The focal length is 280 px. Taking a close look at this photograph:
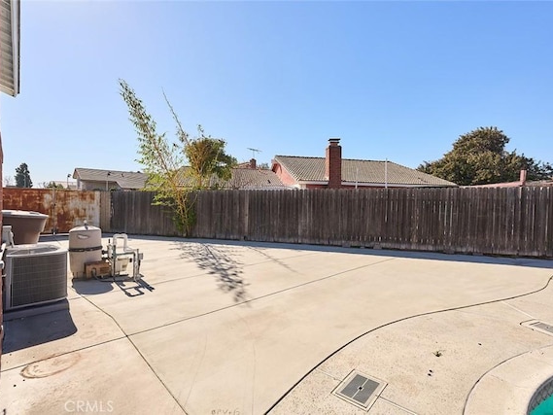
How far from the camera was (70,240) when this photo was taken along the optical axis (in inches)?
205

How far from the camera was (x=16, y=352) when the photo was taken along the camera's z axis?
2686mm

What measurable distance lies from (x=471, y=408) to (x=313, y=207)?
838cm

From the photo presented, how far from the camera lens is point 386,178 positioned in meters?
21.0

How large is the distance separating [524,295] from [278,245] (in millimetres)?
6641

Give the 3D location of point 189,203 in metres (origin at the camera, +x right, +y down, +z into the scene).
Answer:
(-3.62, -0.16, 11.86)

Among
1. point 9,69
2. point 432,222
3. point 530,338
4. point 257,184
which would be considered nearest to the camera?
point 530,338

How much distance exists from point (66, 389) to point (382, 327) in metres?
2.95

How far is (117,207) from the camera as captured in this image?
1325 centimetres

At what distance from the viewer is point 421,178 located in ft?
74.9

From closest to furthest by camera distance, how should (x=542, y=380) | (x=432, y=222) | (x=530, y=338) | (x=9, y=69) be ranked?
(x=542, y=380) < (x=530, y=338) < (x=9, y=69) < (x=432, y=222)

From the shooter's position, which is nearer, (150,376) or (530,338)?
(150,376)

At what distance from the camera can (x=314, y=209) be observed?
33.2 ft

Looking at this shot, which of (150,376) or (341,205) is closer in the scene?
(150,376)

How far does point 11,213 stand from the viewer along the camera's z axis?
615 centimetres

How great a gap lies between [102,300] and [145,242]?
6.48 metres

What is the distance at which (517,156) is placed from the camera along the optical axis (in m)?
30.9

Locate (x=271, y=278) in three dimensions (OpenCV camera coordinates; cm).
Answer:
(-9, 133, 532)

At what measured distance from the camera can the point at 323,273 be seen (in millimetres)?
5706

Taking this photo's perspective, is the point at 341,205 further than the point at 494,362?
Yes

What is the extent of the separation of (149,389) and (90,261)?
4.00 m

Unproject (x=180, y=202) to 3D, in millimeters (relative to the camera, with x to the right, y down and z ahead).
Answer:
(-3905, -198, 11626)

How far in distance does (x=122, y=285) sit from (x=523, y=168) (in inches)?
1589
